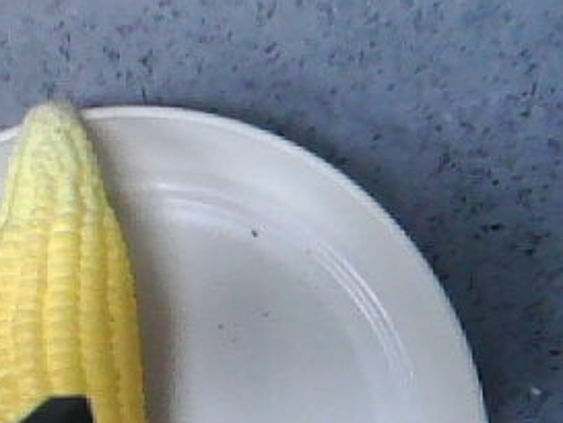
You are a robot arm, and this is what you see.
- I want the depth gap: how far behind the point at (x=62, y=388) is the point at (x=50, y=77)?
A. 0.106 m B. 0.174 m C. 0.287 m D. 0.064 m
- D
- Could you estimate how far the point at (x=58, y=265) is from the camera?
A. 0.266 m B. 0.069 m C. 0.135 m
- A
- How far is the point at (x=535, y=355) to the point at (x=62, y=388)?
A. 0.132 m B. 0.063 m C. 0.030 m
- A
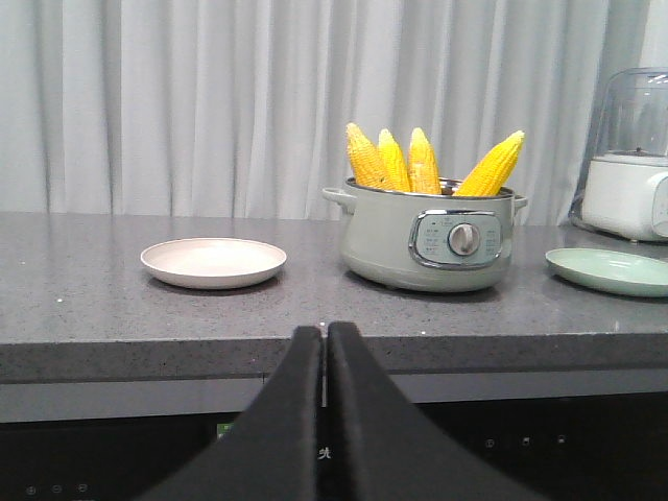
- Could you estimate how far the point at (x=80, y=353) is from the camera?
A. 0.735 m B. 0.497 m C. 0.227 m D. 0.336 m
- B
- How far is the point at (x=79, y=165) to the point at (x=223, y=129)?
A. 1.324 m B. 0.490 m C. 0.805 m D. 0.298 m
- D
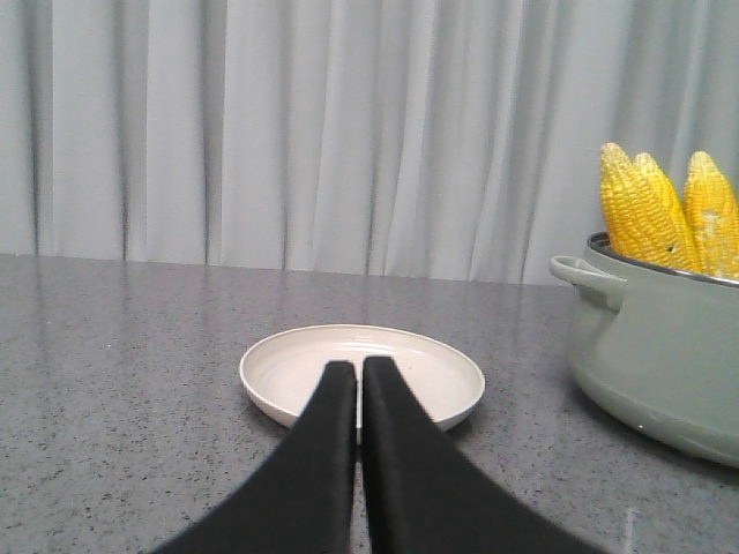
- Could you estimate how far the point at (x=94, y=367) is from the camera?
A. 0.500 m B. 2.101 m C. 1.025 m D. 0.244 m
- A
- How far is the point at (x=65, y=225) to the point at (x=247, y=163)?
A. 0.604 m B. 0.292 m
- B
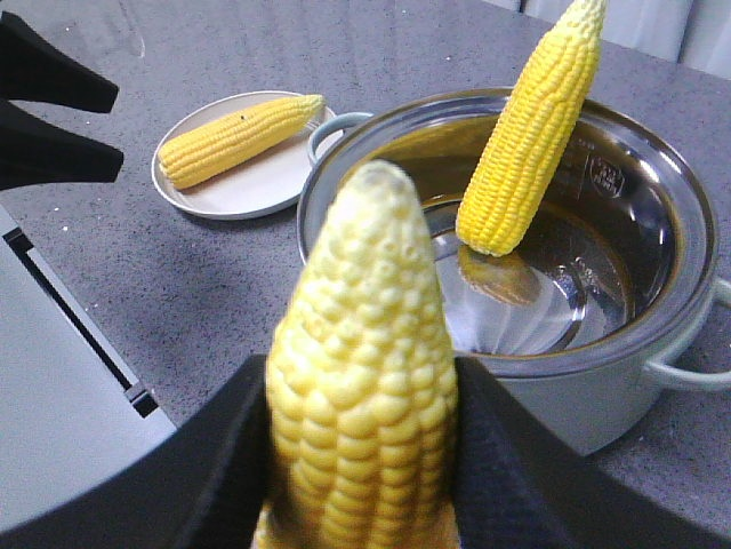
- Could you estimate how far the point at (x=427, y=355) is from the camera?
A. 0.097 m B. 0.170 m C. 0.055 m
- A
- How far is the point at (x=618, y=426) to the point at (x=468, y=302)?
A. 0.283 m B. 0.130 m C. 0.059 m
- B
